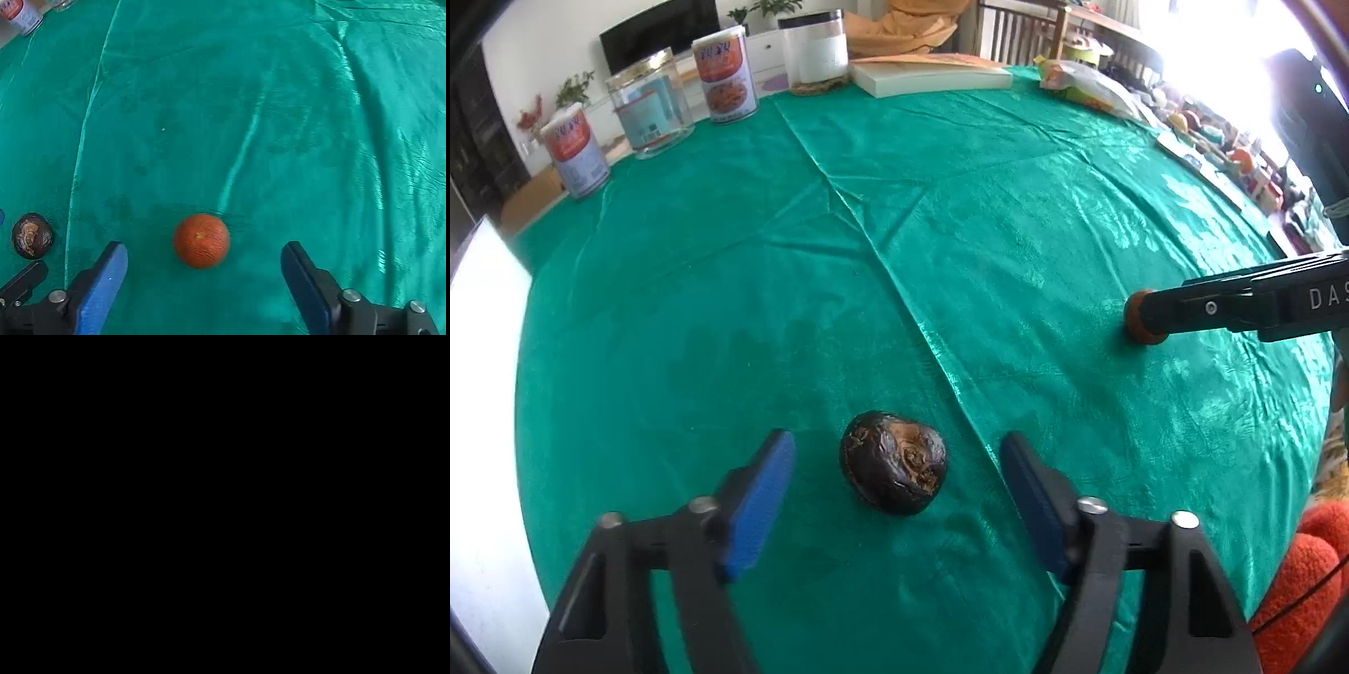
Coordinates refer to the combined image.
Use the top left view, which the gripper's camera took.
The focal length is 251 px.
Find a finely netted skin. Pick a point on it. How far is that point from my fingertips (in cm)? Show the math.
Where the fingertips would meet: pixel (204, 248), depth ≈ 12.9 cm
Finely netted skin: pixel (201, 240), depth ≈ 12.8 cm
Ahead = object depth - fingertip depth = 12.8 - 12.9 = -0.1 cm
Right of the fingertips ≈ -0.2 cm
Down from the fingertips ≈ -0.4 cm
Total distance = sqrt(ahead^2 + right^2 + down^2) = sqrt((-0.1)^2 + (-0.2)^2 + (-0.4)^2) = 0.5 cm
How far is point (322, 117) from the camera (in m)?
0.153
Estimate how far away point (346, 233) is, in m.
0.129
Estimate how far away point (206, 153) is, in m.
0.171
